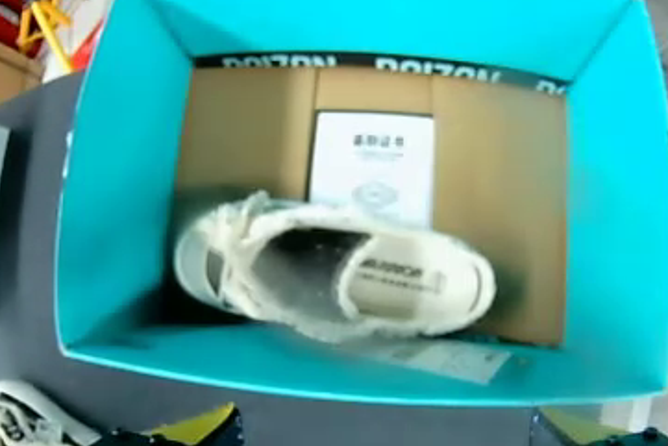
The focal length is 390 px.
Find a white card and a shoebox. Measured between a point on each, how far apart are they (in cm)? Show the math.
White card: at (372, 163), depth ≈ 34.5 cm
Shoebox: at (611, 210), depth ≈ 27.4 cm
Gap across the image ≈ 19.8 cm
Depth gap = 34.5 - 27.4 = 7.1 cm
Total distance = √(gap across the image² + depth gap²) = √(19.8² + 7.1²) = 21.0 cm
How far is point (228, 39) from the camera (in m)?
0.290
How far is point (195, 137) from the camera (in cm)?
33.8
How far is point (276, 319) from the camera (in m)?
0.252
